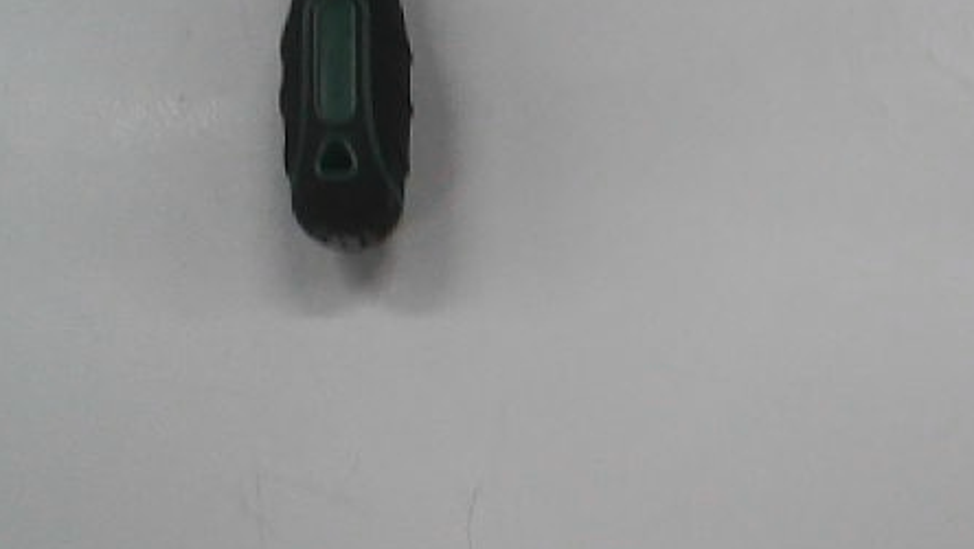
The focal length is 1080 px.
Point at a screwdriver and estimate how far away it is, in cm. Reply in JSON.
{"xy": [343, 99], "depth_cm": 26.8}
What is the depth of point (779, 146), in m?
0.291
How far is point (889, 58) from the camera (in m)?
0.298
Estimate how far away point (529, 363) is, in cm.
27.5
